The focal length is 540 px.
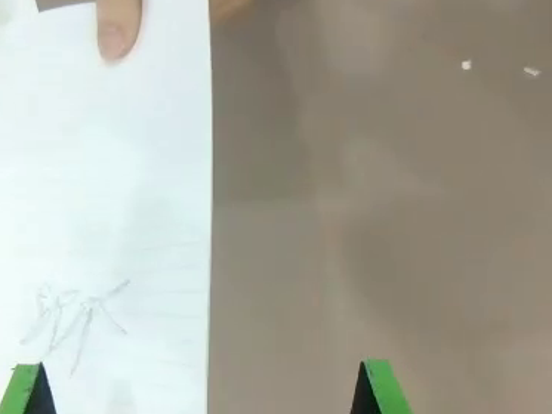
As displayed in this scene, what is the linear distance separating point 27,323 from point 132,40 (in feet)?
0.41

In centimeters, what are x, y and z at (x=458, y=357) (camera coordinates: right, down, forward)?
(13.8, 11.1, 38.0)

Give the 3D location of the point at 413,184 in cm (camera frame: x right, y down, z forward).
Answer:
(9.0, -1.6, 34.5)

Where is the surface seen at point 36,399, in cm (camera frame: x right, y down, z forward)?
(-5.7, 4.6, 11.4)

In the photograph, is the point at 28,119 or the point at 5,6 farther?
the point at 5,6

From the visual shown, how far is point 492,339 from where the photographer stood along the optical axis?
0.36 meters

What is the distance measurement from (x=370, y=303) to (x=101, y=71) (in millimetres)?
257

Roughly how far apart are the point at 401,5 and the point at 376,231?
5.97 inches

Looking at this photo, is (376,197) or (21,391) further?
(376,197)

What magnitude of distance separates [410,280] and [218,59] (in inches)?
7.97

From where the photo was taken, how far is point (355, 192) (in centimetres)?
36.1

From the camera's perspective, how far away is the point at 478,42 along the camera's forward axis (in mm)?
297

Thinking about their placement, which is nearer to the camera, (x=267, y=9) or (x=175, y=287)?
(x=175, y=287)

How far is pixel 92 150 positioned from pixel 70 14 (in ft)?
0.26

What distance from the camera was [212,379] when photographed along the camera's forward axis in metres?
0.48

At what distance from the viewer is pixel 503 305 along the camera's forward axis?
0.35 metres

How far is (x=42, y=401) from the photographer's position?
0.12 metres

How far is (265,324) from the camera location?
0.43 meters

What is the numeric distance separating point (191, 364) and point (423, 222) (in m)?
0.22

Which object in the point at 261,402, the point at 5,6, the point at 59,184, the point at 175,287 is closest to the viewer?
the point at 175,287

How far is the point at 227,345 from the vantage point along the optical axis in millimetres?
455

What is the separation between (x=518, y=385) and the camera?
37.0 centimetres

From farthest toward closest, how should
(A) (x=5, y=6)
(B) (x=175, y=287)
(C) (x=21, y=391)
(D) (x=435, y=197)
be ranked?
1. (A) (x=5, y=6)
2. (D) (x=435, y=197)
3. (B) (x=175, y=287)
4. (C) (x=21, y=391)
